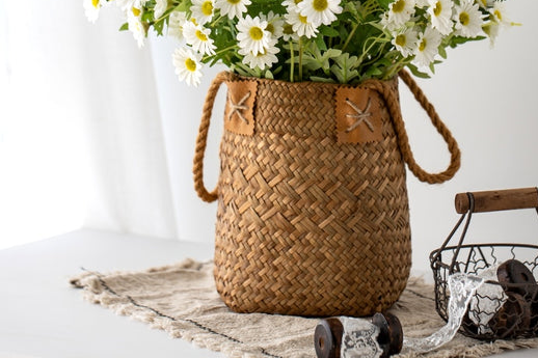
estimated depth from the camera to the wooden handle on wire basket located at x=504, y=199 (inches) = 62
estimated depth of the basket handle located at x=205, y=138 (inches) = 68
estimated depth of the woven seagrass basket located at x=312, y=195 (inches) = 62
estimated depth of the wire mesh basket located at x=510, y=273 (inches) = 60
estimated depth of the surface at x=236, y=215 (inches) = 64
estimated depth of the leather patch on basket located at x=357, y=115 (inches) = 62
